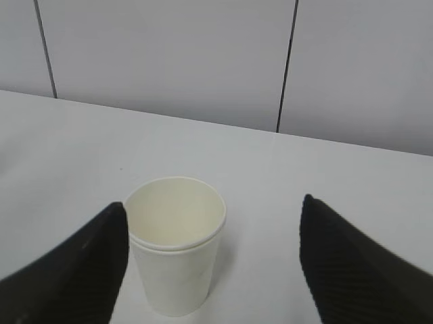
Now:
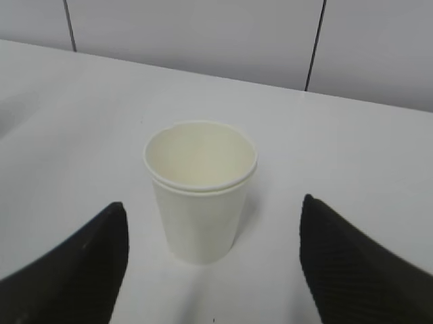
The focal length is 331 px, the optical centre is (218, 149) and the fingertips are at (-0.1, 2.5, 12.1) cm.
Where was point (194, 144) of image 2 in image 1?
[170, 200]
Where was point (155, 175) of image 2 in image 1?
[134, 237]
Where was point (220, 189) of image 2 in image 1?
[194, 246]
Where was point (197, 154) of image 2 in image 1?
[173, 209]
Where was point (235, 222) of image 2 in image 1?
[209, 273]
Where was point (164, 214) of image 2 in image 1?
[144, 272]
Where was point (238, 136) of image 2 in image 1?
[210, 192]
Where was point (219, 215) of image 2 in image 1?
[194, 269]
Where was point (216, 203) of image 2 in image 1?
[190, 259]
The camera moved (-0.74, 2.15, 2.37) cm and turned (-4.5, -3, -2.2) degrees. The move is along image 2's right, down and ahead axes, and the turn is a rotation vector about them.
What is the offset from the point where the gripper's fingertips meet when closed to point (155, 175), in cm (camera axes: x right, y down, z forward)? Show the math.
Match in image 1: (134, 237)
Lens distortion: small
With the camera's turn undone = (134, 237) rotated by (4.5, 3, 2.2) degrees = (151, 206)
Shift in y = 206 − 175 = 31 px
Pixels from centre = 206 − 149 = 57 px
Depth = (focal length × move down − pixels from centre × move ahead) / shift = (331 × 2.15 − 57 × 2.37) / 31 = (711.65 − 135.09) / 31 = 576.56 / 31 = 18.6 cm
Right of the camera = (x − centre x) × depth / focal length = (155 − 218) × 18.6 / 331 = -3.5 cm
Down from the camera = (y − centre y) × depth / focal length = (175 − 149) × 18.6 / 331 = 1.5 cm
From the fingertips = (right, down, depth) − fingertips = (-3.5, 1.5, 18.6) − (-0.1, 2.5, 12.1) = (-3.4, -1.0, 6.5) cm
Between the fingers? no
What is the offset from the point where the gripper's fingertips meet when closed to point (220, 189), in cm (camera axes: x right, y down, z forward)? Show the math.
Match in image 1: (194, 246)
Lens distortion: small
With the camera's turn undone = (194, 246) rotated by (4.5, 3, 2.2) degrees = (209, 217)
Shift in y = 217 − 189 = 28 px
Pixels from centre = 217 − 149 = 68 px
Depth = (focal length × move down − pixels from centre × move ahead) / shift = (331 × 2.15 − 68 × 2.37) / 28 = (711.65 − 161.16) / 28 = 550.49 / 28 = 19.7 cm
Right of the camera = (x − centre x) × depth / focal length = (220 − 218) × 19.7 / 331 = 0.1 cm
Down from the camera = (y − centre y) × depth / focal length = (189 − 149) × 19.7 / 331 = 2.4 cm
From the fingertips = (right, down, depth) − fingertips = (0.1, 2.4, 19.7) − (-0.1, 2.5, 12.1) = (0.2, -0.1, 7.6) cm
Between the fingers? no
